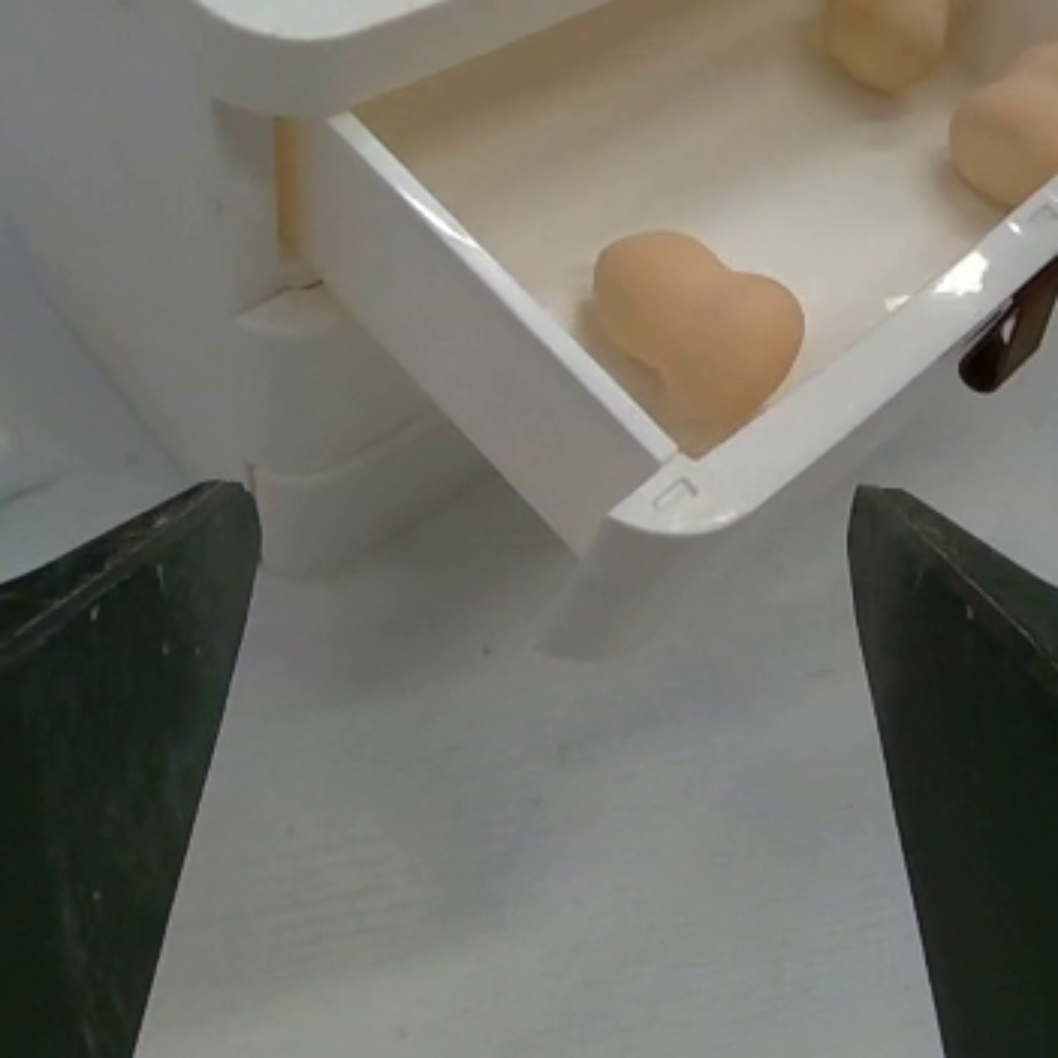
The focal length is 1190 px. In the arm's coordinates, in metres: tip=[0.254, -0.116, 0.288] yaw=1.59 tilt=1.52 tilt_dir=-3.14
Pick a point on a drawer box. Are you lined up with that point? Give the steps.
Drawer box: at (70, 97)
Spot straight below the gripper: (388, 943)
Offset right in the picture ≈ -0.116 m
Offset up in the picture ≈ 0.173 m
Picture right, in the arm's axes = (cos(yaw), sin(yaw)) = (cos(1.59), sin(1.59)) = (-0.019, 1.000)
Picture up, in the arm's axes = (-sin(yaw), cos(yaw)) = (-1.000, -0.019)
Move = offset right × picture right + offset up × picture up = -0.116 × (-0.019, 1.000) + 0.173 × (-1.000, -0.019) = (-0.171, -0.119) m
Goal = tip + move = (0.254, -0.116) + (-0.171, -0.119) = (0.083, -0.235) m
Length of the move = √((-0.171)² + (-0.119)²) = 0.208 m
Lined up (within 0.02 m)? 0.208 ≥ 0.02, so no
